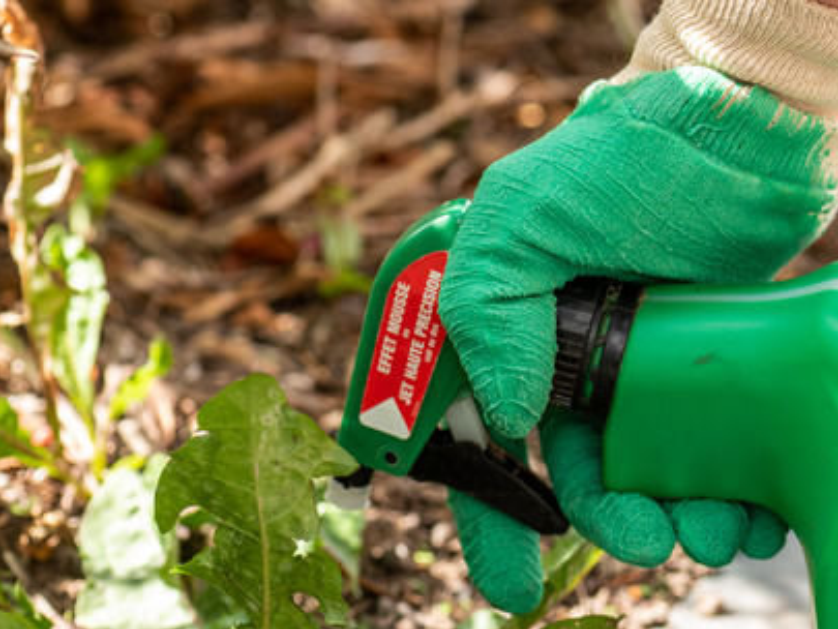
### More than 10 cm wide: is that true of the green knit glove?
no

### Please tell me the depth of the green knit glove as seen from the camera. Use centimeters.
60 cm

